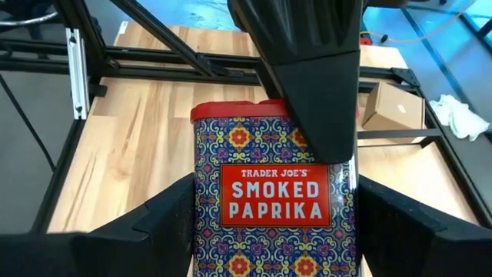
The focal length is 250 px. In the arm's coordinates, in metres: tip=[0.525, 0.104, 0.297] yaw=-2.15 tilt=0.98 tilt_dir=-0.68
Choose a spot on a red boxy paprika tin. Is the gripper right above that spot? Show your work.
Red boxy paprika tin: at (275, 201)
Going straight down, the gripper lands at: (274, 182)
Gap right in the picture ≈ -0.006 m
Gap up in the picture ≈ -0.018 m
Picture right, in the arm's axes = (cos(yaw), sin(yaw)) = (cos(-2.15), sin(-2.15)) = (-0.547, -0.837)
Picture up, in the arm's axes = (-sin(yaw), cos(yaw)) = (0.837, -0.547)
Move = gap right × picture right + gap up × picture up = -0.006 × (-0.547, -0.837) + (-0.018) × (0.837, -0.547) = (-0.012, 0.015) m
Goal = tip + move = (0.525, 0.104) + (-0.012, 0.015) = (0.513, 0.119) m
Length of the move = √((-0.012)² + 0.015²) = 0.019 m
Lined up (within 0.02 m)? 0.019 < 0.02, so yes
